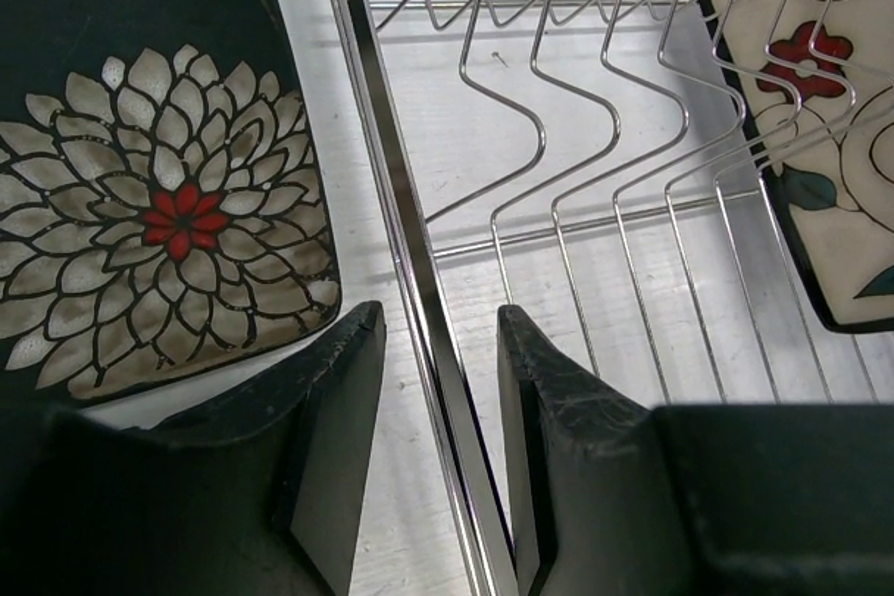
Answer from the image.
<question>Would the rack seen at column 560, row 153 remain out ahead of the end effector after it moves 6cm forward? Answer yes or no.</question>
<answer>yes</answer>
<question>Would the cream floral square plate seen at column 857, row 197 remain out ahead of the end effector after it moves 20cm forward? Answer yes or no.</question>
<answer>no</answer>
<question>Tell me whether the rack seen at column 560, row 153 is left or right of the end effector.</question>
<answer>right</answer>
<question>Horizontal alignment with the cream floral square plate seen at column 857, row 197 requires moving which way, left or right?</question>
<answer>right</answer>
